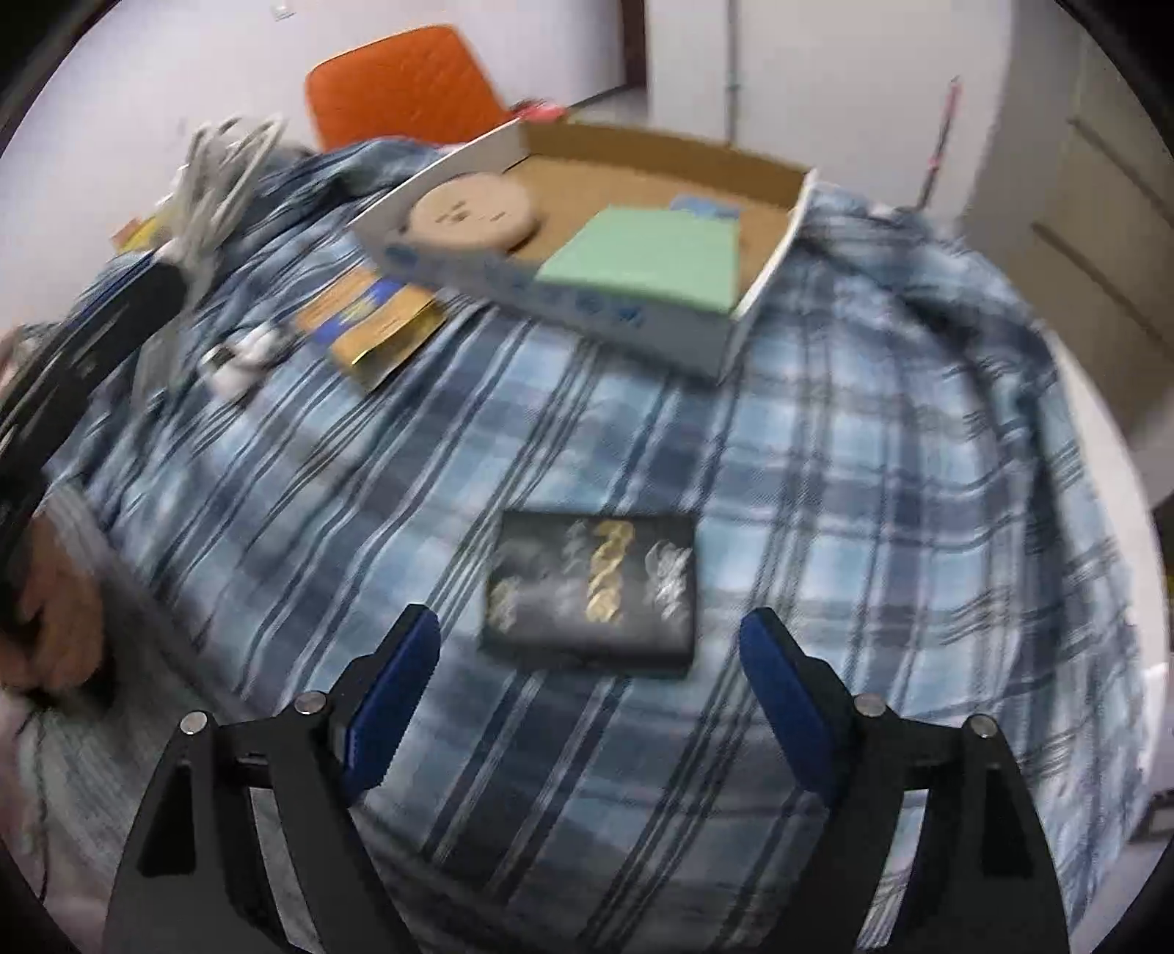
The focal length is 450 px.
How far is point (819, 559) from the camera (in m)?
0.147
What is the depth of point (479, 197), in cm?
24.0
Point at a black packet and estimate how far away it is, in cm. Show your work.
Position in the image: (594, 588)
Opposite edges: (484, 584), (695, 593)
Apparent size = sqrt((695 - 484)^2 + (593 - 584)^2) = 211 px
Physical size: about 6.3 cm
Depth = focal length * physical size / apparent size = 450 * 6.3 / 211 = 13.4 cm
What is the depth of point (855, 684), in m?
0.123
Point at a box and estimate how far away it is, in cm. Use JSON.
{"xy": [703, 345], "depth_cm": 16.8}
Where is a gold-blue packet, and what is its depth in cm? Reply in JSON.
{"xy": [365, 322], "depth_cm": 19.6}
